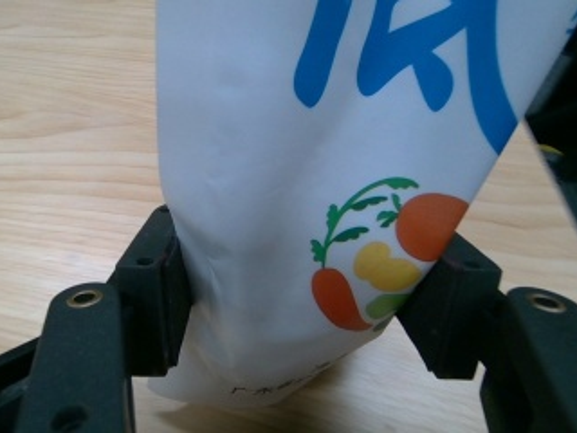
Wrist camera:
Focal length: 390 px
- Looking at this photo, what's the depth of the surface at 69,363?
- I'd estimate 5.0 centimetres.
- If I'm looking through this camera, how far away is the surface at 556,192?
- Close to 19.7 centimetres.
- Give the depth of the surface at 211,231 relative to the camera.
- 6.4 centimetres, roughly.
- Estimate how far from the lens the surface at 307,213 is.
- Roughly 6.2 centimetres.
- Is the separation between the surface at 412,29 and the camera under 3 centimetres? True or false?
- False
